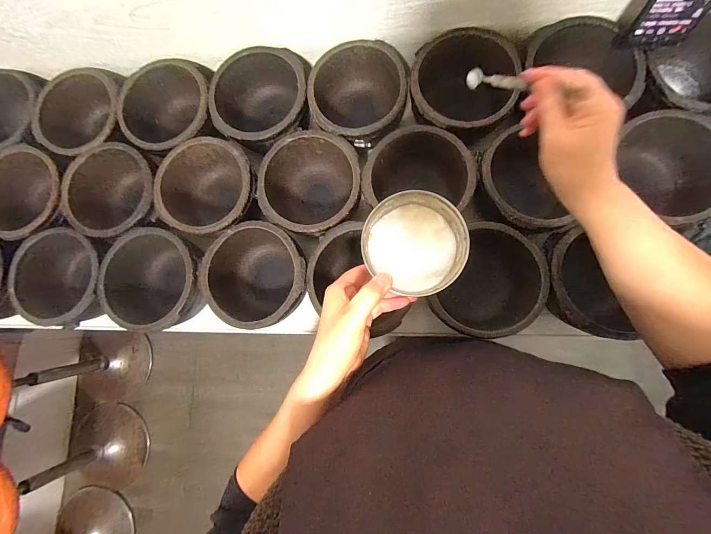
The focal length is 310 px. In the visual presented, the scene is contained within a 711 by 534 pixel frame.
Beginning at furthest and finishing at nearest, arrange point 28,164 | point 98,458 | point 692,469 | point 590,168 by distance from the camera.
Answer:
point 98,458, point 28,164, point 590,168, point 692,469

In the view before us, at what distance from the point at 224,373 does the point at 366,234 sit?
1.36 metres

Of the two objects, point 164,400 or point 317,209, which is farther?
point 164,400

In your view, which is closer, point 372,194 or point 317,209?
point 372,194

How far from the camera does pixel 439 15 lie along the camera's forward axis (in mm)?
413

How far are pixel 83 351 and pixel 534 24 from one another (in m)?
2.05

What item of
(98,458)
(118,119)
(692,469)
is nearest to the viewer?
(692,469)

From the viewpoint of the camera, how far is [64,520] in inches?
48.75

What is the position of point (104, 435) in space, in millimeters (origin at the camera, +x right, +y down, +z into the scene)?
(-1066, 716, 1311)

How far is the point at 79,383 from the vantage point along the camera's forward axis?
139.4 centimetres

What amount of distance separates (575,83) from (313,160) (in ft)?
1.11

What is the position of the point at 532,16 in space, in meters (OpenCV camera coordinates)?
(0.237, -0.336, 0.414)

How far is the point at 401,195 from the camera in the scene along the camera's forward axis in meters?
0.31

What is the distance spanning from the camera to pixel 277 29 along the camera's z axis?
0.48 meters

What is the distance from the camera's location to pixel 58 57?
0.48 metres

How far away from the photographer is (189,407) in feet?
4.55

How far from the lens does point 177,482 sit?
1.39m

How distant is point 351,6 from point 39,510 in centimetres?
190.2

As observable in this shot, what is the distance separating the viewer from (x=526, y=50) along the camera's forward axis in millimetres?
412

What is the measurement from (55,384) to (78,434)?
0.29 m

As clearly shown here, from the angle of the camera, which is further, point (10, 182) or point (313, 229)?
point (10, 182)

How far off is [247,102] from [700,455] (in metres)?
0.64

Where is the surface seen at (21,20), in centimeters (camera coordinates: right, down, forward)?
(-45.0, -33.2, 41.6)
